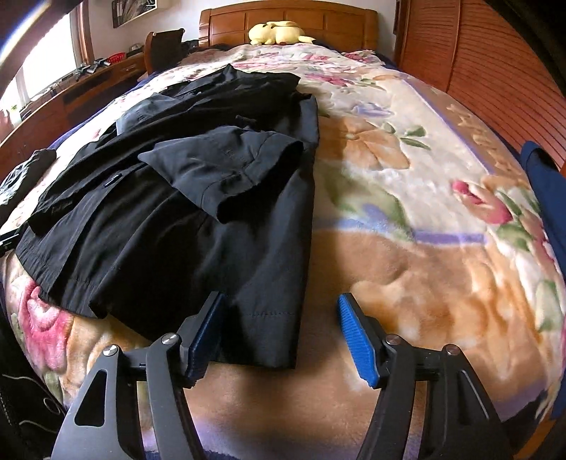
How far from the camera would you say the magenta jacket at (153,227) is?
Not in view
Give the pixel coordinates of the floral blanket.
(406,247)
